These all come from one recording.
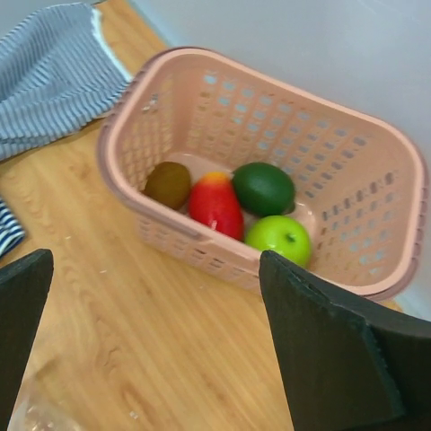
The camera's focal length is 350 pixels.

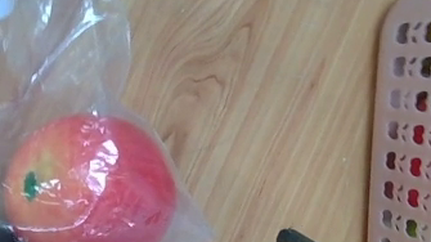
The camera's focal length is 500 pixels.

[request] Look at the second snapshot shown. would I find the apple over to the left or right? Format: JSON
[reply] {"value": "left"}
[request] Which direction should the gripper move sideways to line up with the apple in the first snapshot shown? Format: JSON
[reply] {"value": "right"}
